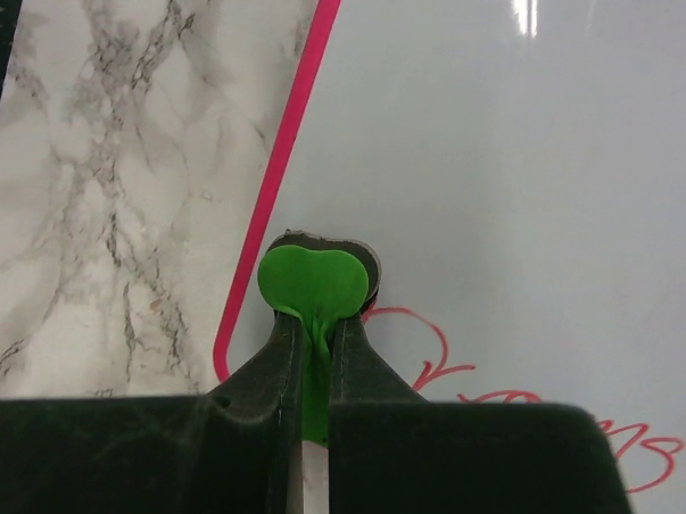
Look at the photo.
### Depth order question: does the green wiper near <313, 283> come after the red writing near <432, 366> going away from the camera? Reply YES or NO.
NO

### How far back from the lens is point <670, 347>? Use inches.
Around 6.2 in.

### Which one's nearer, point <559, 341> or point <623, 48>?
Point <623, 48> is the nearer one.

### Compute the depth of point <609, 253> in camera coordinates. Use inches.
The depth is 6.0 in.

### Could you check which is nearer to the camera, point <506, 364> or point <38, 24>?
Going with point <506, 364>.

